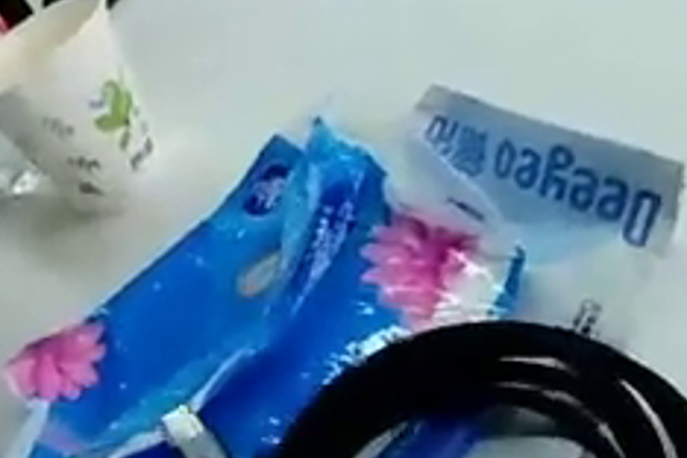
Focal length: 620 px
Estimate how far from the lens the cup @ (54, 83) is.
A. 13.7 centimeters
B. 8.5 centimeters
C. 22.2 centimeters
C

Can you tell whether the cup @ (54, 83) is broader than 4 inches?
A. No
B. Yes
A

